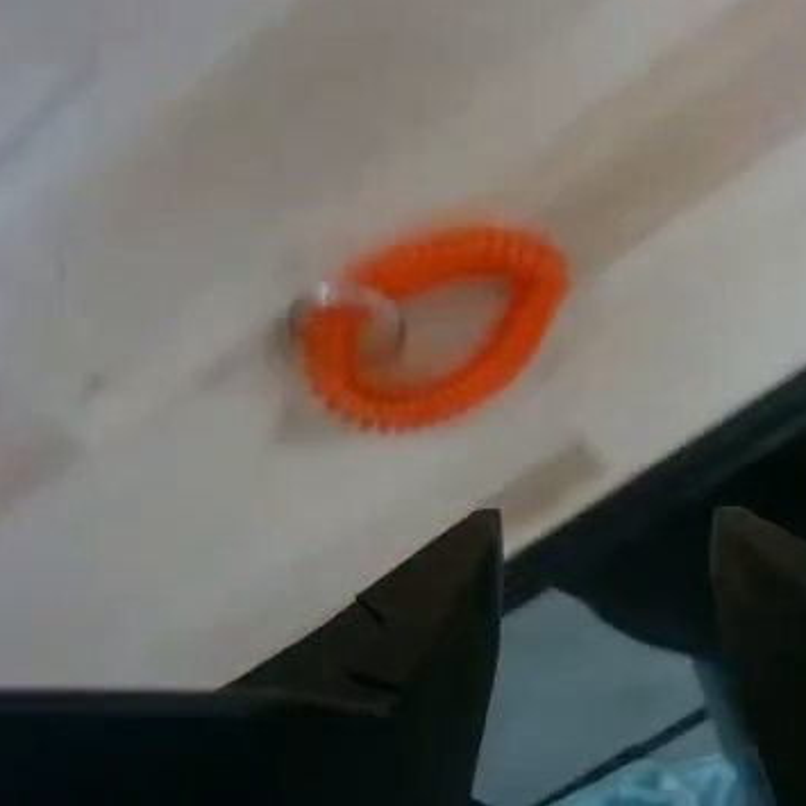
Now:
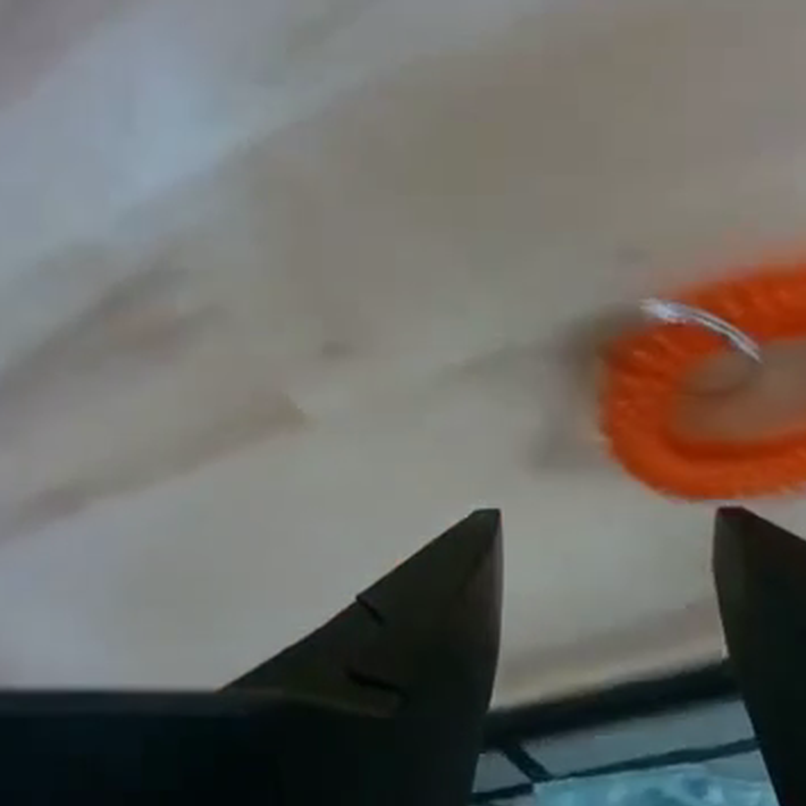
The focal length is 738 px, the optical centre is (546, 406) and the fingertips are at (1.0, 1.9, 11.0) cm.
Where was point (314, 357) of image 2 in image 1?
[77, 394]
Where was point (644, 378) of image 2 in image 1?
[332, 349]
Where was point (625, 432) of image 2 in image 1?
[336, 393]
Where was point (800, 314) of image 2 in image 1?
[420, 276]
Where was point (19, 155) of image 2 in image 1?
out of view
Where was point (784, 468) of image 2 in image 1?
[462, 392]
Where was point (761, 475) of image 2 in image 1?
[448, 401]
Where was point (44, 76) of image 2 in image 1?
out of view
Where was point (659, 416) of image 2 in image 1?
[356, 375]
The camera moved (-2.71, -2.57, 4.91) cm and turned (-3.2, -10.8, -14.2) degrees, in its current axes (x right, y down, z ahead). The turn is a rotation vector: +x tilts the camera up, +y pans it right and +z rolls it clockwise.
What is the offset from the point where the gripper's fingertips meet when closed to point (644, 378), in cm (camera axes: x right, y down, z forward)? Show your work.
Match in image 1: (332, 349)
Lens distortion: small
Without the rotation = (332, 349) rotated by (3.2, 10.8, 14.2) degrees = (499, 278)
Shift in x = 499 − 644 = -145 px
Pixels from centre = 499 − 546 = -47 px
Depth = (focal length × move right − pixels from centre × move ahead) ÷ shift = (738 × (-2.71) − (-47) × 4.91) ÷ (-145) = (-1999.98 − (-230.77)) ÷ (-145) = -1769.21 ÷ (-145) = 12.2 cm
Right of the camera = (x − centre x) × depth ÷ focal length = (644 − 546) × 12.2 ÷ 738 = 1.6 cm
Down from the camera = (y − centre y) × depth ÷ focal length = (378 − 406) × 12.2 ÷ 738 = -0.5 cm
From the fingertips = (right, down, depth) − fingertips = (1.6, -0.5, 12.2) − (1.0, 1.9, 11.0) = (0.6, -2.4, 1.2) cm
Would the fingertips close on that exact spot? no
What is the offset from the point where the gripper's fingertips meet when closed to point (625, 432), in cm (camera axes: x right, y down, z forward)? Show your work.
Match in image 1: (336, 393)
Lens distortion: small
Without the rotation = (336, 393) rotated by (3.2, 10.8, 14.2) degrees = (493, 320)
Shift in x = 493 − 625 = -132 px
Pixels from centre = 493 − 546 = -53 px
Depth = (focal length × move right − pixels from centre × move ahead) ÷ shift = (738 × (-2.71) − (-53) × 4.91) ÷ (-132) = (-1999.98 − (-260.23)) ÷ (-132) = -1739.75 ÷ (-132) = 13.2 cm
Right of the camera = (x − centre x) × depth ÷ focal length = (625 − 546) × 13.2 ÷ 738 = 1.4 cm
Down from the camera = (y − centre y) × depth ÷ focal length = (432 − 406) × 13.2 ÷ 738 = 0.5 cm
From the fingertips = (right, down, depth) − fingertips = (1.4, 0.5, 13.2) − (1.0, 1.9, 11.0) = (0.4, -1.4, 2.2) cm
Would the fingertips close on that exact spot? no
